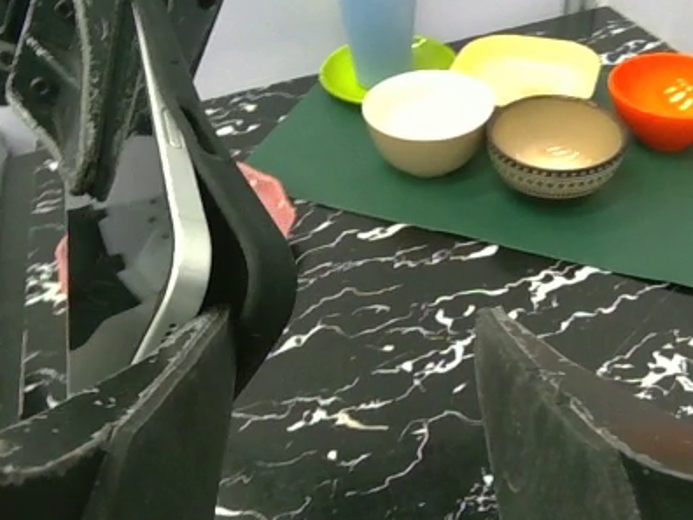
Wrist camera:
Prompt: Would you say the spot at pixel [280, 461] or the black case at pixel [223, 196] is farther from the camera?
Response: The spot at pixel [280, 461]

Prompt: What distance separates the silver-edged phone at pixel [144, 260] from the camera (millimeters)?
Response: 166 millimeters

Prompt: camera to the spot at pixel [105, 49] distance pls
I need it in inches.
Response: 8.4 inches

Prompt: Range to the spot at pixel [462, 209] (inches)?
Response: 23.1 inches

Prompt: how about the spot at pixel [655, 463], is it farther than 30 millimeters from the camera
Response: Yep

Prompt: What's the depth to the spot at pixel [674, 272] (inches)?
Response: 20.2 inches

